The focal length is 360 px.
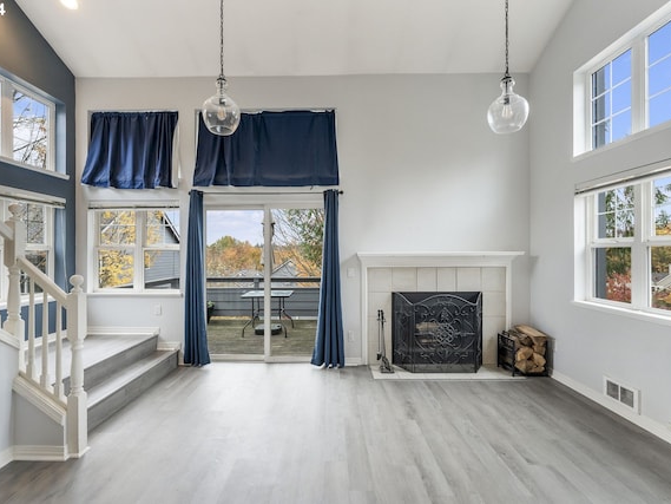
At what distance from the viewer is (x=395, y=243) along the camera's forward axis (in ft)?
15.1

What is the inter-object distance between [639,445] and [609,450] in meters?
0.28

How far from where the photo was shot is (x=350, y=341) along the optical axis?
4.57m

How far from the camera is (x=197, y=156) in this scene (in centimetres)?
455

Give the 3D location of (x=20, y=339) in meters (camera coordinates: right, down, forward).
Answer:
(-2.23, 0.62, 2.48)

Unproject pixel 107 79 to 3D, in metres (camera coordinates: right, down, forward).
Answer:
(-2.94, -2.22, 4.54)

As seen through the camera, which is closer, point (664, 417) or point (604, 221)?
point (664, 417)

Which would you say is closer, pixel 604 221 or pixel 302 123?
pixel 604 221

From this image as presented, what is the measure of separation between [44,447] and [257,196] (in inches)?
125

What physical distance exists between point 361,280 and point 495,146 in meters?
2.42

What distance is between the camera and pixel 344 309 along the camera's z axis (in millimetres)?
4593

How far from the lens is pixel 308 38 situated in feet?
13.6

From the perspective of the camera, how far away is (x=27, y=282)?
4.26m

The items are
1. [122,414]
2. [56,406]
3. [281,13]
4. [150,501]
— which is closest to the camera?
[150,501]

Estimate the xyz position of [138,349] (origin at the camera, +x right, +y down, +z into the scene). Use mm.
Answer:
(-2307, 1144, 4124)

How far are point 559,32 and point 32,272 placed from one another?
557 cm

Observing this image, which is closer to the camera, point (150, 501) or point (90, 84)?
point (150, 501)

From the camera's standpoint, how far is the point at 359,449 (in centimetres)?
261

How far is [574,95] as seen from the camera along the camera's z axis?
12.6ft

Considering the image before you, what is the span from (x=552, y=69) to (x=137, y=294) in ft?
18.9

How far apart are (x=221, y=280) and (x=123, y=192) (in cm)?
169

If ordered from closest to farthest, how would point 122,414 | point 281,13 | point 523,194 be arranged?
point 122,414, point 281,13, point 523,194

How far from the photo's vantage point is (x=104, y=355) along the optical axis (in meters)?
3.63
